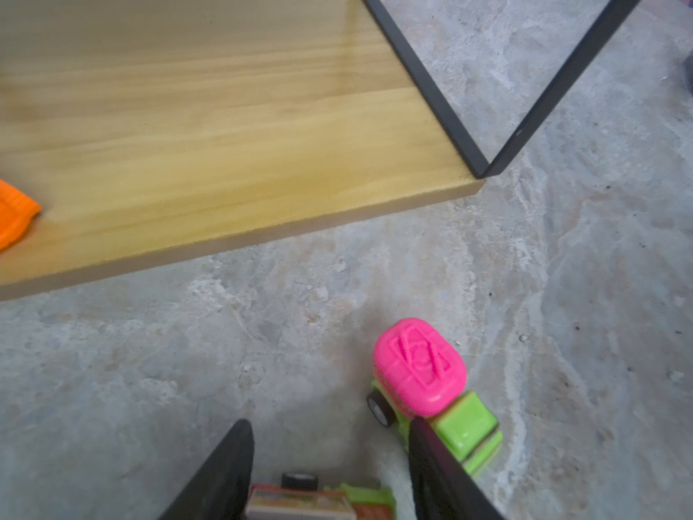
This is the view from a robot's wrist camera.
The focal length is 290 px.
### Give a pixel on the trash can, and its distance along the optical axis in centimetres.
I can't spot any trash can.

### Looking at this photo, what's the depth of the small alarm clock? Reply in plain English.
I can't answer that: there isn't a small alarm clock in the photo.

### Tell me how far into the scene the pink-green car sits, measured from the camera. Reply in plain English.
It's roughly 9.5 cm from the lens.

